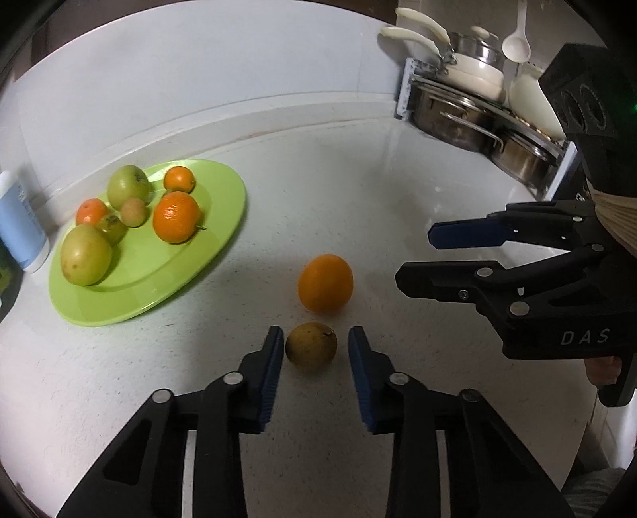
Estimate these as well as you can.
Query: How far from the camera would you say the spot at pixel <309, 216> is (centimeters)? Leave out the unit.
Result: 21.1
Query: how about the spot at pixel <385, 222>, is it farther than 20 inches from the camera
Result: no
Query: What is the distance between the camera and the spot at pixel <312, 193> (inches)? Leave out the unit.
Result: 9.3
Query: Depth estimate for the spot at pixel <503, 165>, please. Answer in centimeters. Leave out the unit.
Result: 37.5
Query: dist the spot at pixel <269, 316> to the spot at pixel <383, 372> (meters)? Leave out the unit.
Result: 0.085
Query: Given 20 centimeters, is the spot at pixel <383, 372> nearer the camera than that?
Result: yes
